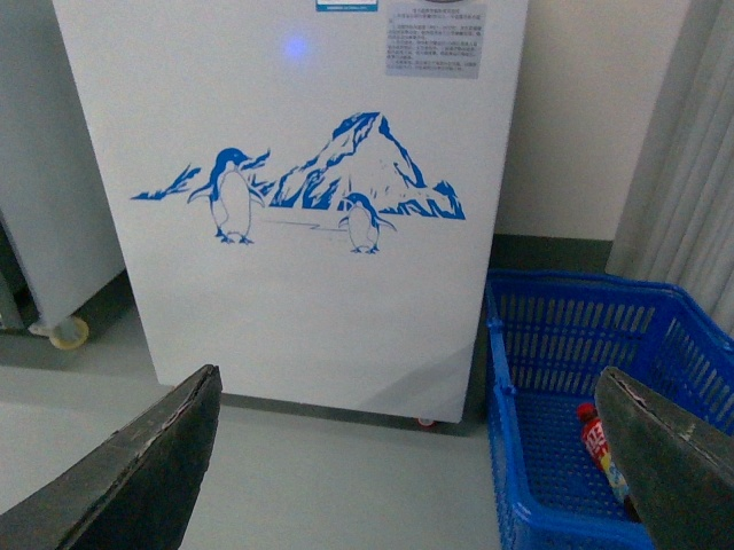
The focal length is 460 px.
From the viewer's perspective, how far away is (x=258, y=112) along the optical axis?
546 millimetres

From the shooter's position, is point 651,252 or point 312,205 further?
point 651,252

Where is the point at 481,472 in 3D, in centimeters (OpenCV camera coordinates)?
(18.5, 31.3, 73.9)

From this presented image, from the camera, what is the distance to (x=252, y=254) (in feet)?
2.101

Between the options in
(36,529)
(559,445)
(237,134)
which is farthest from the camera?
(559,445)

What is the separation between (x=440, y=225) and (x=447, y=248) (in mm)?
34

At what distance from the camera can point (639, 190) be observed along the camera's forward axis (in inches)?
35.96

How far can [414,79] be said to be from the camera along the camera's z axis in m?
0.502

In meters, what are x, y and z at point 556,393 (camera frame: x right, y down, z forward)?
(0.363, 0.217, 0.872)

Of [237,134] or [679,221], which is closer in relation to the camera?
[237,134]

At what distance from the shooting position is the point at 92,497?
0.063 m

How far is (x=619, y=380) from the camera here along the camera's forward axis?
3.67 inches

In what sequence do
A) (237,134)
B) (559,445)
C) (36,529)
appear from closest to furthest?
(36,529) → (237,134) → (559,445)

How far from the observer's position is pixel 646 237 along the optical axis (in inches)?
36.84

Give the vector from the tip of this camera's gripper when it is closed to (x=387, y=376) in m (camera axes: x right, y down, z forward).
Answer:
(0.023, 0.128, 0.615)

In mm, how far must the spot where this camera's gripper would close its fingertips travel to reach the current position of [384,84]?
480

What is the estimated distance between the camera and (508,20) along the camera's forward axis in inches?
18.32

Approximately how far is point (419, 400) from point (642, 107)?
686 mm

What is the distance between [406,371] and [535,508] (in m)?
0.295

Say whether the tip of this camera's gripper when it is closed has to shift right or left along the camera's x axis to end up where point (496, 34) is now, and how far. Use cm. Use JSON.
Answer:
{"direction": "right", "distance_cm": 12.6}

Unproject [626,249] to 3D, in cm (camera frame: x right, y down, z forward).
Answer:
(56.2, -6.8, 98.3)

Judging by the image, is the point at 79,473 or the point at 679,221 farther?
the point at 679,221

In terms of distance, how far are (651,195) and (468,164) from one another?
58.8 centimetres

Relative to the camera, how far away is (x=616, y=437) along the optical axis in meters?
0.094

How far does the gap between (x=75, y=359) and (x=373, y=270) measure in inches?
28.68

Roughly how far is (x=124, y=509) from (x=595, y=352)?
0.885 metres

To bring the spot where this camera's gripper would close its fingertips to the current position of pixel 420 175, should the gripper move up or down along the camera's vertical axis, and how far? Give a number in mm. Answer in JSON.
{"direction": "up", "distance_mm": 149}
